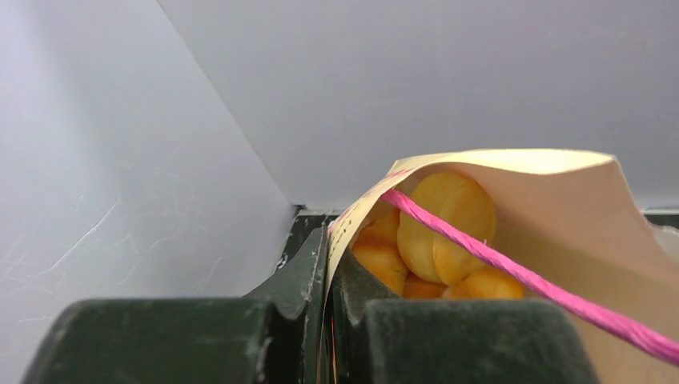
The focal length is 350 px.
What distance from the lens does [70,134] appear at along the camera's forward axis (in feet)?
1.316

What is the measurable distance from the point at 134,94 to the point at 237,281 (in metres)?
0.363

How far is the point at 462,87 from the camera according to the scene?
48.8 centimetres

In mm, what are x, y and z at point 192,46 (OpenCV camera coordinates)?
(-227, -240, 553)

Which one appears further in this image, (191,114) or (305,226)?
(305,226)

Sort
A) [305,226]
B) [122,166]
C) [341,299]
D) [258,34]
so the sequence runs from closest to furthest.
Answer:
[341,299] < [122,166] < [258,34] < [305,226]

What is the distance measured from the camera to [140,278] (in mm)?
477

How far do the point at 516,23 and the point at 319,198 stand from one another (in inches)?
19.08

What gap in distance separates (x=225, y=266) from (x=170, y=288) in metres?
0.117

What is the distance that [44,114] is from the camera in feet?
1.239

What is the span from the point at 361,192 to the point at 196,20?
419 mm

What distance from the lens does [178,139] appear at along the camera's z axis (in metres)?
0.536

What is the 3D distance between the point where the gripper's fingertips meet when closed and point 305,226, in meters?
0.610

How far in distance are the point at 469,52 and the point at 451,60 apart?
0.97 inches

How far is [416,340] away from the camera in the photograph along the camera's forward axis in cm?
3.2

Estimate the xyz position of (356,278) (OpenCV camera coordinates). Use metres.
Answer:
(0.006, 0.023, 0.095)

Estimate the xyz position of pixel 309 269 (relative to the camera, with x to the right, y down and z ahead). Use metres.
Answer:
(-0.007, 0.021, 0.101)

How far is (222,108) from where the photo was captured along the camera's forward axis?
0.620 m

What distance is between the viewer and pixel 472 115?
0.515m

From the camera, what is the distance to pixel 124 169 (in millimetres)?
459

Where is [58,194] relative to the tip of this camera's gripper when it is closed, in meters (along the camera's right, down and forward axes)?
(-0.311, -0.020, 0.240)

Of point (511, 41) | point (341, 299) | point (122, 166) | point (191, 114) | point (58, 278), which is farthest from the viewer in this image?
point (191, 114)

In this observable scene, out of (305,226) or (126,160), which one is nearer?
(126,160)

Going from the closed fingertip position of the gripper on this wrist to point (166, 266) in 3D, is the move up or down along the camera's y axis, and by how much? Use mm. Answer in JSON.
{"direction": "down", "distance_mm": 88}

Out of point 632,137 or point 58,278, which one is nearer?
point 58,278

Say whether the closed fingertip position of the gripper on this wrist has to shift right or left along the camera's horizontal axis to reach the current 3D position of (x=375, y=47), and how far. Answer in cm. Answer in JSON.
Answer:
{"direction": "right", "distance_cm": 6.1}

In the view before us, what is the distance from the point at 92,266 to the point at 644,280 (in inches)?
19.96
